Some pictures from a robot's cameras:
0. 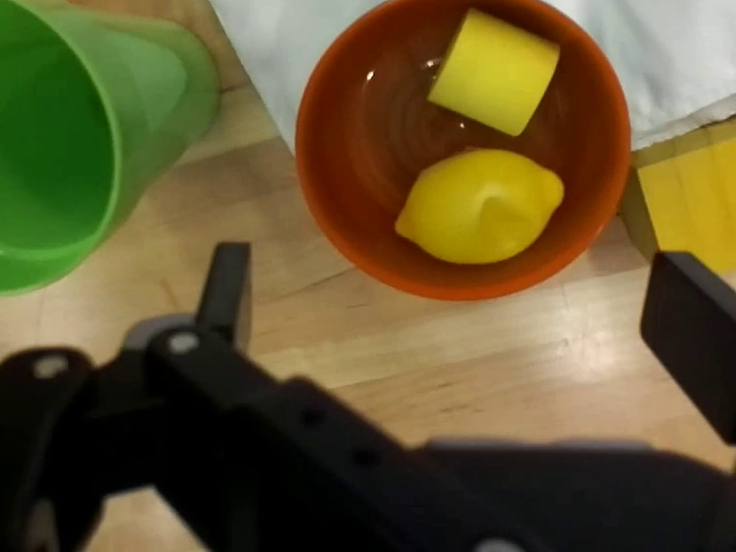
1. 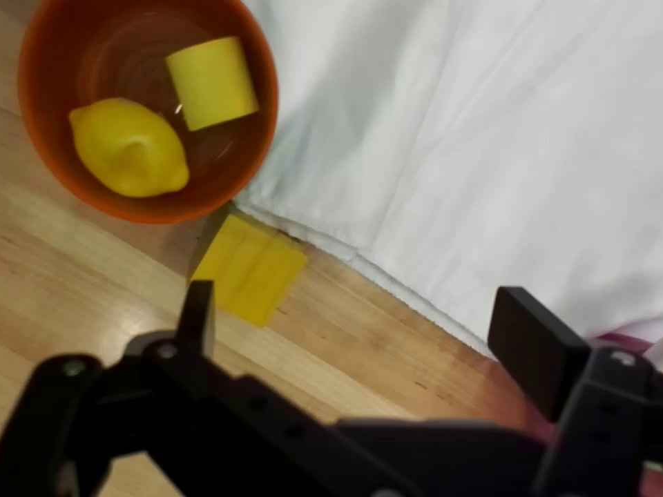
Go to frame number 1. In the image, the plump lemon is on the left.
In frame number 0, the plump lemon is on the right.
